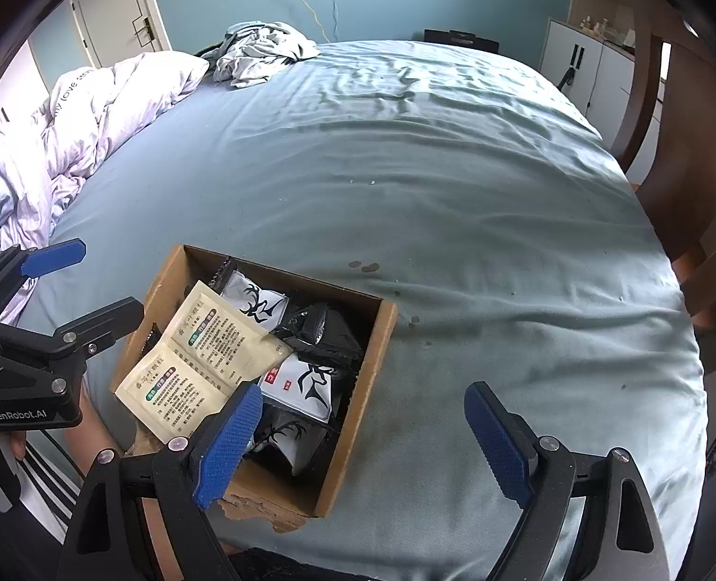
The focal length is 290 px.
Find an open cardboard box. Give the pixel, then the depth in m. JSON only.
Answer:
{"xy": [377, 364], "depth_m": 0.149}

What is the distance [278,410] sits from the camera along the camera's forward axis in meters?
0.160

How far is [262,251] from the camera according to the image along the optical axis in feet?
0.899

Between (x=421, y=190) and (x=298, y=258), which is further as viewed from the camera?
(x=421, y=190)

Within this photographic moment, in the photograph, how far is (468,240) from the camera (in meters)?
0.262

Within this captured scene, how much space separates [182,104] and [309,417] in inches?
33.32

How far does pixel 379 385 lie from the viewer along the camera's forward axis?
21.0cm

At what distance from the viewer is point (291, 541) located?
0.152 metres

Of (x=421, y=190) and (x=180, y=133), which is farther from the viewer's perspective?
(x=180, y=133)

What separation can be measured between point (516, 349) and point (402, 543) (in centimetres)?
17.7

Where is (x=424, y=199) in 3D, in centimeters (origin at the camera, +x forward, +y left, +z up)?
(29.1, -7.0, 9.7)

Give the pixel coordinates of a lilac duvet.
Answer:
(82,116)

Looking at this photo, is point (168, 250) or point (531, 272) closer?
point (531, 272)

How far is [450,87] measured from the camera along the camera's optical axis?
440 millimetres

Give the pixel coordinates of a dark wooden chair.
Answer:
(682, 130)

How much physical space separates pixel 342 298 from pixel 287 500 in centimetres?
12.6

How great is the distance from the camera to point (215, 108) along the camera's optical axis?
483 mm

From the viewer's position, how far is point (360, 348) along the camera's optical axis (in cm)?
16.4

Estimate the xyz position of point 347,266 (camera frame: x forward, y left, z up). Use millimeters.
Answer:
(257, 9, 21)

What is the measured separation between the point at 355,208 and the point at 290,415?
21.0 centimetres
